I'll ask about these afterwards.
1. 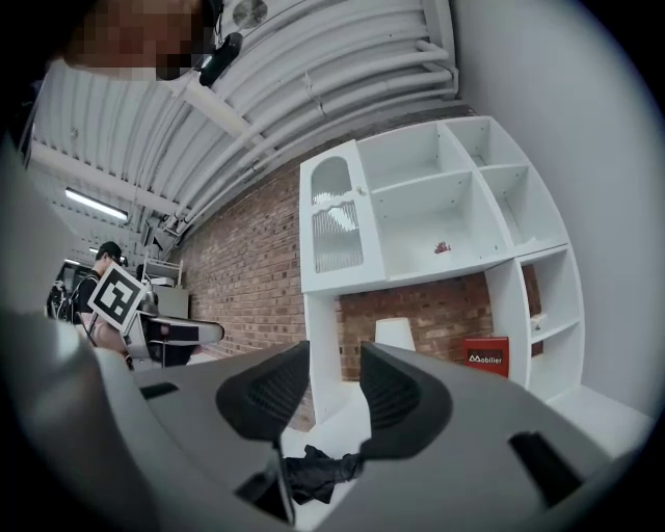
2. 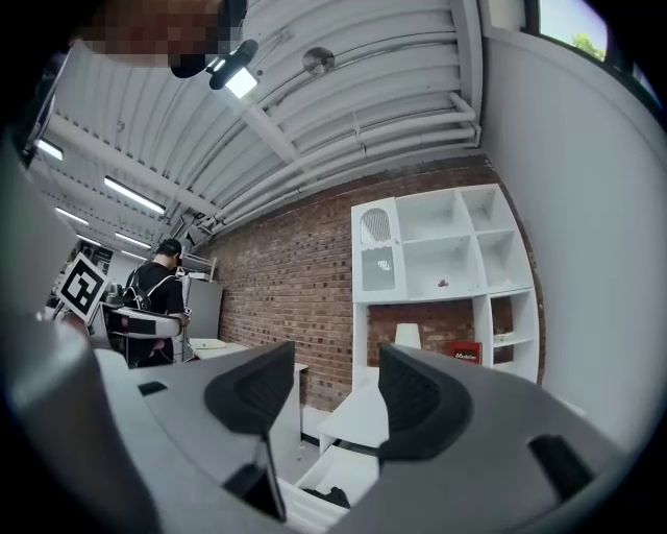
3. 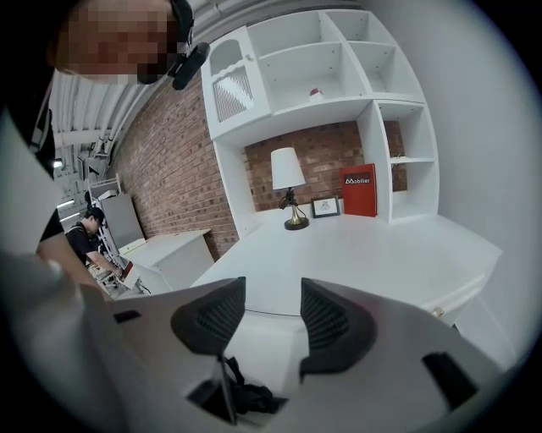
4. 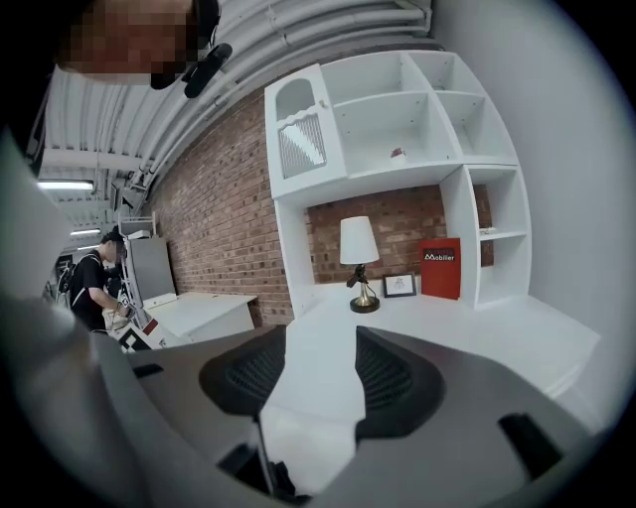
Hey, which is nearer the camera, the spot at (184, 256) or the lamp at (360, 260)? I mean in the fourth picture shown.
the lamp at (360, 260)
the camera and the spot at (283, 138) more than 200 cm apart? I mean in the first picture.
no
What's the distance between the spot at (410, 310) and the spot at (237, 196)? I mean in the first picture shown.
211.7 cm
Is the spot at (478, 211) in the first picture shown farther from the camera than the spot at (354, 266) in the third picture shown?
yes
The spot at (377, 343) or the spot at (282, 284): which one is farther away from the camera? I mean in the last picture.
the spot at (282, 284)
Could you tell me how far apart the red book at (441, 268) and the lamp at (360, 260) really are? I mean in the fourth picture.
36.4 cm
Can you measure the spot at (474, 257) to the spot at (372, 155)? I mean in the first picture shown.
67.7 cm
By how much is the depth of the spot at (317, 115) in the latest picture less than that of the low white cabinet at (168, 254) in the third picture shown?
24.7 cm
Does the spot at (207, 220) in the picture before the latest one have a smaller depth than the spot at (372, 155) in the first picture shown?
no
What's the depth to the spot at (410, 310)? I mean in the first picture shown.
68.6 cm
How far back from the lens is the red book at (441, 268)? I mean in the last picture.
53.0 cm
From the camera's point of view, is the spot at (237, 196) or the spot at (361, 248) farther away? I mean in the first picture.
the spot at (237, 196)
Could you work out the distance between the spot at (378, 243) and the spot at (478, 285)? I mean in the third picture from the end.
60.3 cm
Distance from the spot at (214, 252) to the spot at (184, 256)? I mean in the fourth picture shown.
72.1 cm
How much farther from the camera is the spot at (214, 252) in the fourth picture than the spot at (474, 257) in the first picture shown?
67.7 cm
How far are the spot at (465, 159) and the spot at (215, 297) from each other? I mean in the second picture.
351.6 cm
